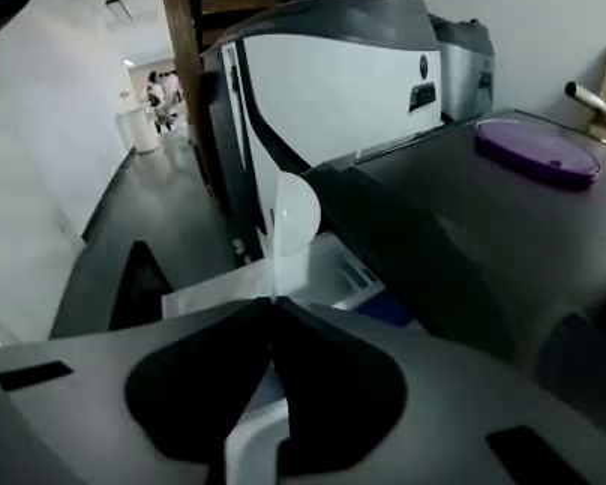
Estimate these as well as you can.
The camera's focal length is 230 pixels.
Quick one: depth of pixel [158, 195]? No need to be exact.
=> 1.9 m.
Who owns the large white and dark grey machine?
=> The photo can't show who owns the machine.
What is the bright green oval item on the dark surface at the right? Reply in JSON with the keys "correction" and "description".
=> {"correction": "The oval item is purple, not bright green.", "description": "a shallow, dish-like oval object"}
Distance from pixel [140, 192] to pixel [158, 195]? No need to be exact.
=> 0.3 m.
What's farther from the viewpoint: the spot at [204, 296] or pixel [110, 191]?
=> Pixel [110, 191].
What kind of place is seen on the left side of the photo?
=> It is an indoor corridor with pale walls and a dark, shiny floor.
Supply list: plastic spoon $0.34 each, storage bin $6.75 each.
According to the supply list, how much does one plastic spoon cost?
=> One plastic spoon costs $0.34.
